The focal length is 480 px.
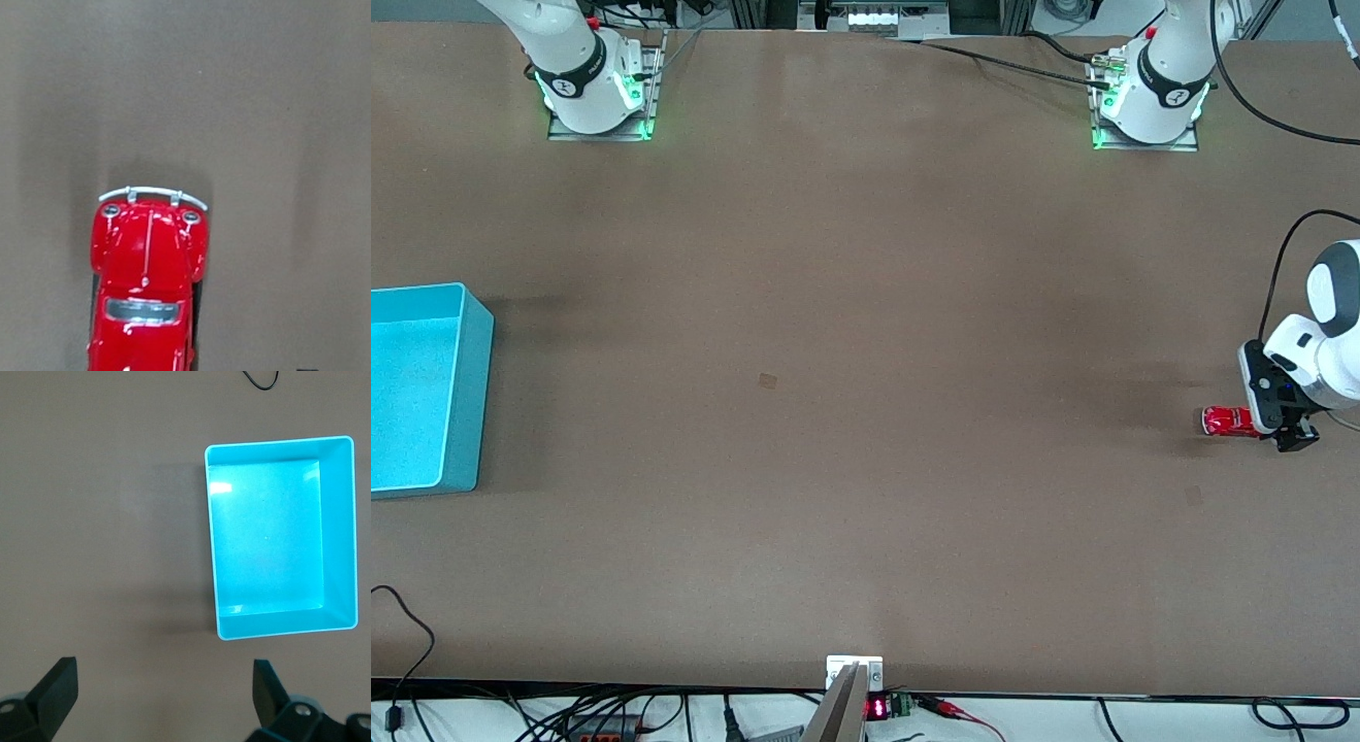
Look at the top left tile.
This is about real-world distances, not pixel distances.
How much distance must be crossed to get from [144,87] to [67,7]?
43 mm

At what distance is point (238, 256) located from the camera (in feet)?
0.66

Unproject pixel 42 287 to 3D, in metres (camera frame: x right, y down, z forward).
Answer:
(-0.060, 0.043, 0.200)

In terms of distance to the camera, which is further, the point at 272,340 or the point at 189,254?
the point at 272,340

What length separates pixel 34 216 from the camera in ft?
0.65

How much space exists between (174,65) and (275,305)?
0.11 metres

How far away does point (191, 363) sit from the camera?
7.32 inches

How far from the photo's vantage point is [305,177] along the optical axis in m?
0.20

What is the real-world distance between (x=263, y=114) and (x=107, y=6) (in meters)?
0.07

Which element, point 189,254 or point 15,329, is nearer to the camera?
point 189,254

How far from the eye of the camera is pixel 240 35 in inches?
7.58

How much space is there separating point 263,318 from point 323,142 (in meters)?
0.08

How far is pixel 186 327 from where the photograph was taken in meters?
0.18

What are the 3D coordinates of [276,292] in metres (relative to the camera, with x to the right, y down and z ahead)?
(0.039, 0.046, 0.203)

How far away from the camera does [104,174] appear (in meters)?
0.20

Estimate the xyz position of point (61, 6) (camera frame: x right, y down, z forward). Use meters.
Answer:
(-0.049, -0.070, 0.190)

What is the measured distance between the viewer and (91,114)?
7.63 inches

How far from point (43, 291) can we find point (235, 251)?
8.2 centimetres

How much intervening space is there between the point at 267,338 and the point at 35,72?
0.481 ft

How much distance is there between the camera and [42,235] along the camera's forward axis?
19.8 cm
